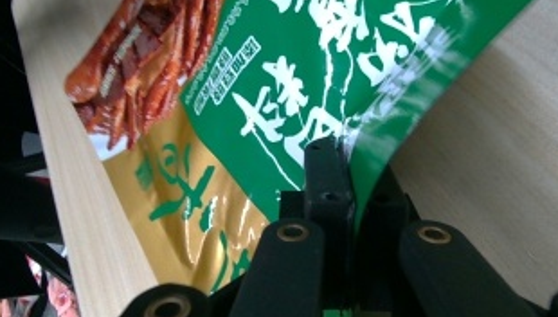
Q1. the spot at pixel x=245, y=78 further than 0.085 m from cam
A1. Yes

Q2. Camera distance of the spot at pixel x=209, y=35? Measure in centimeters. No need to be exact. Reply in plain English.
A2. From where the picture was taken, the spot at pixel x=209, y=35 is about 16 cm away.

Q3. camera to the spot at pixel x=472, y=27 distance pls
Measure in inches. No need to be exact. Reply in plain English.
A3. The spot at pixel x=472, y=27 is at a depth of 3 in.

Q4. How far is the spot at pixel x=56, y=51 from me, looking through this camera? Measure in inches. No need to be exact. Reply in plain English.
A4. The camera is separated from the spot at pixel x=56, y=51 by 11 in.

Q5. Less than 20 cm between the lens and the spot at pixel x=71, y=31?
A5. No

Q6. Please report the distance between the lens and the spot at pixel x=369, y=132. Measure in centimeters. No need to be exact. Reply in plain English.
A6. Measured from the camera, the spot at pixel x=369, y=132 is 9 cm away.

